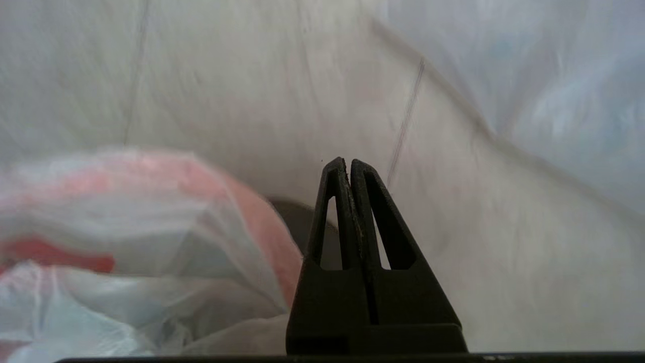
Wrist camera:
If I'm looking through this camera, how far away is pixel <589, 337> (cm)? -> approx. 32 centimetres
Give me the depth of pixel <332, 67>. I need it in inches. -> approx. 12 inches
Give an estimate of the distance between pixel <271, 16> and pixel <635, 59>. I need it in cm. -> approx. 29 centimetres
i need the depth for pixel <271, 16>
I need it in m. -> approx. 0.33 metres
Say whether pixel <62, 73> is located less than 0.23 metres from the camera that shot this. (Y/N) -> N
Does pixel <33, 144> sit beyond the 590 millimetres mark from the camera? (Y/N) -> N
